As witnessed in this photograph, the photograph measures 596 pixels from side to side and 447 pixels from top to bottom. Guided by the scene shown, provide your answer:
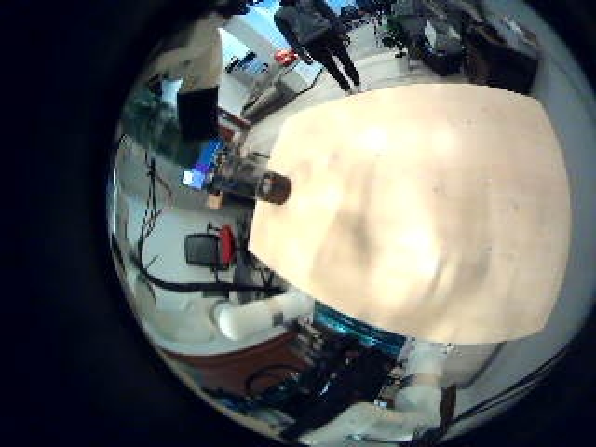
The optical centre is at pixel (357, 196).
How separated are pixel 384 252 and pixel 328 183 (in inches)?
10.45

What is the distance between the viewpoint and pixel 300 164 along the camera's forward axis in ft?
1.727

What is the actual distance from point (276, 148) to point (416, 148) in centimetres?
68.2

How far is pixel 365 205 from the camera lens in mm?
368

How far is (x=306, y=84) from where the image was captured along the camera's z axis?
2071 millimetres

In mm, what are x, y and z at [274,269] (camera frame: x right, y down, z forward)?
(-328, 287, 465)

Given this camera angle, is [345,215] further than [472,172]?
Yes

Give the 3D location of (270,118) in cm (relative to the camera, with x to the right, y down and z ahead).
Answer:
(-195.4, -177.8, 257.5)

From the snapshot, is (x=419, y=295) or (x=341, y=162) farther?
(x=341, y=162)

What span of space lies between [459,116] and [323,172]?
460 mm

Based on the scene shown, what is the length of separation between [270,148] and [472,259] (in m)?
2.782

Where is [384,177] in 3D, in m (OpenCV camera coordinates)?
(0.072, -0.050, 0.364)

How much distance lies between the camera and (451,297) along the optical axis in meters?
0.226

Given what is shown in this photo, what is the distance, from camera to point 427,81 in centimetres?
120.8

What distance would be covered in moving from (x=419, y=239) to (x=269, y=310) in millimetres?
471

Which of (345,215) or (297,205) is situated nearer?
(345,215)

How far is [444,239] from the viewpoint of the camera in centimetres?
26.9

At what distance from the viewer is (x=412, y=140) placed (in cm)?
35.3

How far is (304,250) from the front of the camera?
42.1 centimetres

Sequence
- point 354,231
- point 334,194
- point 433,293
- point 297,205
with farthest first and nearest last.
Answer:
point 297,205 → point 334,194 → point 354,231 → point 433,293

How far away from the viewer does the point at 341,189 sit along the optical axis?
0.414 meters

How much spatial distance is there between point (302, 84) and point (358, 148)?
274.4 cm

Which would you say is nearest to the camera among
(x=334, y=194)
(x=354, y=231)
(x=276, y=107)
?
(x=354, y=231)
